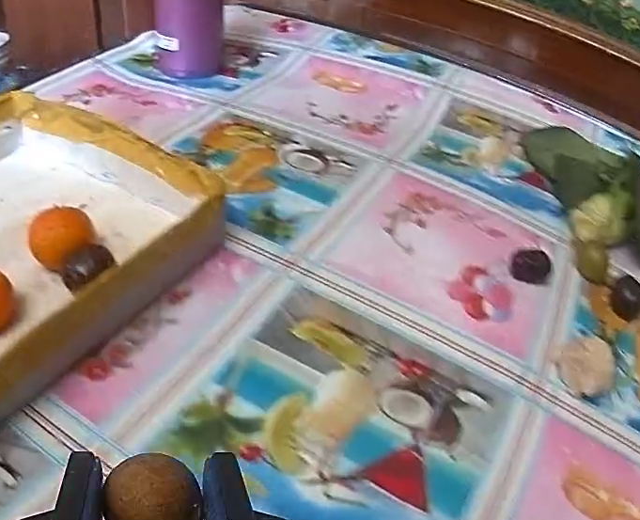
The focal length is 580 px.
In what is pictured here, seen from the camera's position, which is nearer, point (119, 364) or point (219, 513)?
point (219, 513)

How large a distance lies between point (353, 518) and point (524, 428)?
3.84 inches

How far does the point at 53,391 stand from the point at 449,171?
31.7 cm

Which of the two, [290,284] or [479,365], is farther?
[290,284]

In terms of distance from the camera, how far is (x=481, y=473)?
0.755 feet

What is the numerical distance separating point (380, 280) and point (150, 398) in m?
0.141

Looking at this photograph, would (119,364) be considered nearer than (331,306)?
Yes

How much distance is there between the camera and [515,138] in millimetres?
476

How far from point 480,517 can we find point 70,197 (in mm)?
285

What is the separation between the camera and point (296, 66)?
542 millimetres

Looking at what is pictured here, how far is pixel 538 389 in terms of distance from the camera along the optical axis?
0.271 m

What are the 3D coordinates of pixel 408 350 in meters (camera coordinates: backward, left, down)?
(-0.277, -0.044, 0.042)

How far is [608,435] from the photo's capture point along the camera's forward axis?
256 millimetres

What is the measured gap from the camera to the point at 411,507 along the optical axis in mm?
214

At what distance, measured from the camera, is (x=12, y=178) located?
336mm

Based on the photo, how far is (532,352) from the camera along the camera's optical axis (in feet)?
0.956

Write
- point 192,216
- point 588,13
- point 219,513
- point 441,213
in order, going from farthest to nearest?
1. point 588,13
2. point 441,213
3. point 192,216
4. point 219,513

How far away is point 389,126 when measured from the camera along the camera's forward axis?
47.2 centimetres

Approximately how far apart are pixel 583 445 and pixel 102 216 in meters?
0.287

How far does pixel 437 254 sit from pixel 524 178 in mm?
151

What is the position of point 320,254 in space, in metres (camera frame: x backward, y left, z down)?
(-0.324, -0.001, -0.003)

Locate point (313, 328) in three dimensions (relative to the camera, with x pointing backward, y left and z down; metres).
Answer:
(-0.279, 0.003, 0.033)

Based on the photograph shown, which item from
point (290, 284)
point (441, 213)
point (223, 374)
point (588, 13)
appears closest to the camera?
point (223, 374)
